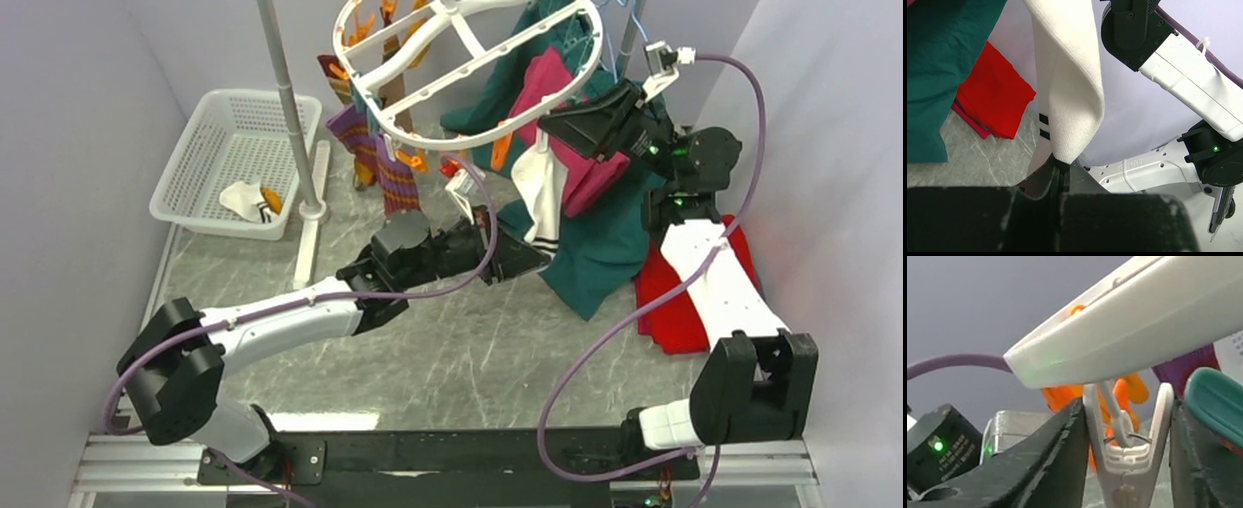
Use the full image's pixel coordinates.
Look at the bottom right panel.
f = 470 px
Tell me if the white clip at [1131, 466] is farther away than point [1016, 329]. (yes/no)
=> no
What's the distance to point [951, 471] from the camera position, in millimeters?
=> 319 millimeters
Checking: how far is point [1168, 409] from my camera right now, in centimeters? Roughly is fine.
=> 14 centimeters
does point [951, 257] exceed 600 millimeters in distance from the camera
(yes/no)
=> yes
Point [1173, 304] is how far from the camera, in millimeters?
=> 102 millimeters
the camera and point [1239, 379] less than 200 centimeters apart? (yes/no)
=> yes
